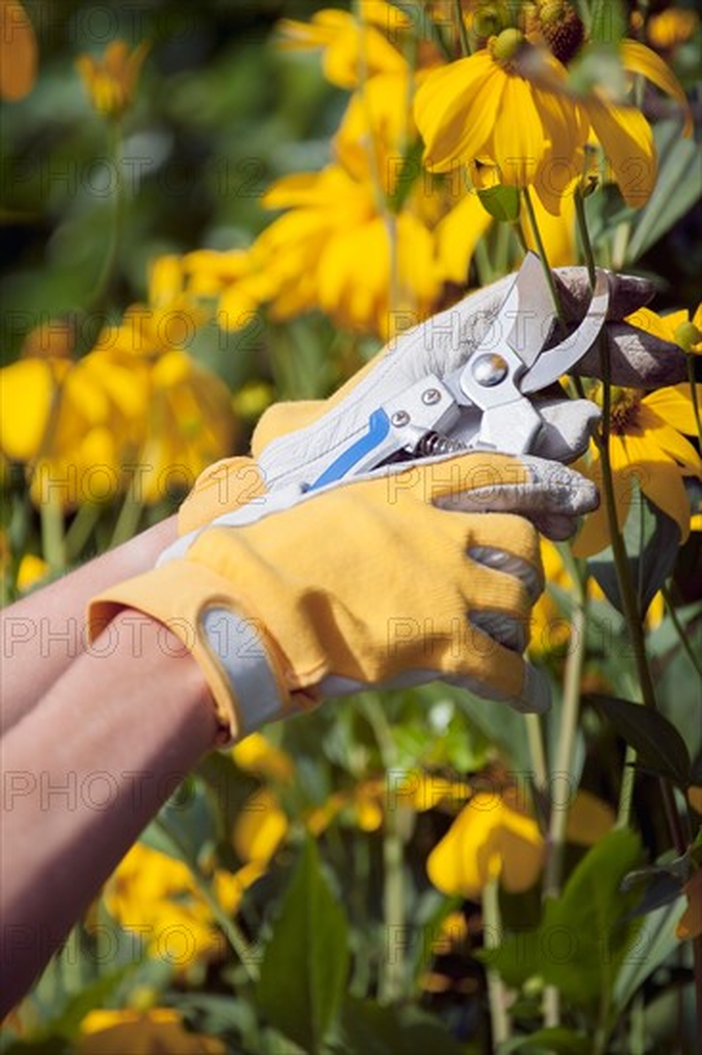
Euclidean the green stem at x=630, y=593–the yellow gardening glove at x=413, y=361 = 14 centimeters
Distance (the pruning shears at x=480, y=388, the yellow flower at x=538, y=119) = 12 centimeters
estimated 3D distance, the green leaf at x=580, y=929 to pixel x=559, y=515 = 28 centimeters
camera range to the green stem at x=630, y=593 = 128 centimeters
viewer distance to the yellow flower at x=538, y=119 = 125 centimeters
